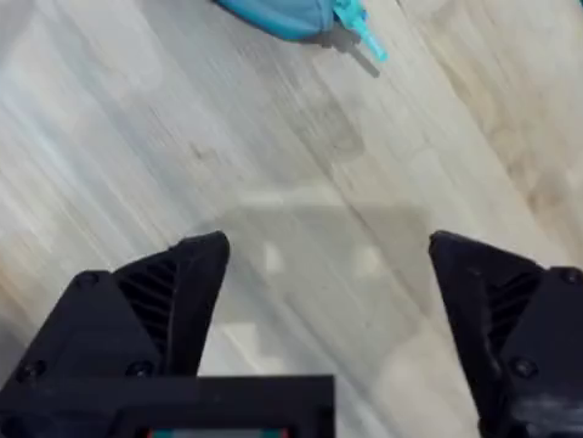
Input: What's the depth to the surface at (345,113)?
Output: about 0.370 m
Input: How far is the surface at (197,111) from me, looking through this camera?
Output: about 0.363 m
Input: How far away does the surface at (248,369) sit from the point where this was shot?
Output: about 0.384 m
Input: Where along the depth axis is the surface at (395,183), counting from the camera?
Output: about 0.378 m
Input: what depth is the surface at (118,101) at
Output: about 0.359 m
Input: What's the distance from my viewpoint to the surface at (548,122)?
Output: about 0.381 m
